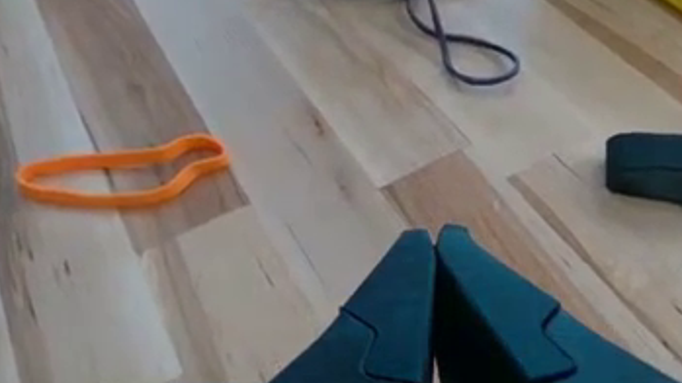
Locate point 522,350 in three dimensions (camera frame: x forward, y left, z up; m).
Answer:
(0.065, -0.019, -0.016)

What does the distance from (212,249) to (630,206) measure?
15.2 cm

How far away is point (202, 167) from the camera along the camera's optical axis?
9.73 inches

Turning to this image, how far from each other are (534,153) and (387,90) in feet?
0.224

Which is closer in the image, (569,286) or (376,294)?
(376,294)

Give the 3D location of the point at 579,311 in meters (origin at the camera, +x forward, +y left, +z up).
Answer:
(0.205, -0.078, -0.039)

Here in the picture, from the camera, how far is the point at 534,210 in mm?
230

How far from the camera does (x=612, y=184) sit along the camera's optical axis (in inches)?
9.06

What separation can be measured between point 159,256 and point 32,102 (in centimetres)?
10.7

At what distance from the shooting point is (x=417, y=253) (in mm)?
92

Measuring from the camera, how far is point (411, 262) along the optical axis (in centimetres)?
8.8

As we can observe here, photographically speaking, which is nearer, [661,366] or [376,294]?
[376,294]

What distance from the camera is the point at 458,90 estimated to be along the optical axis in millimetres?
271

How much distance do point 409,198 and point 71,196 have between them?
0.126 meters

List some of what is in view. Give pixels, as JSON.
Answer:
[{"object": "thin dark figure-eight band", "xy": [440, 34]}]

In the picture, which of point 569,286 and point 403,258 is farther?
point 569,286

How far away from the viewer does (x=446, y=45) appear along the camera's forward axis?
28.5cm

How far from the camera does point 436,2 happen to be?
1.024 ft
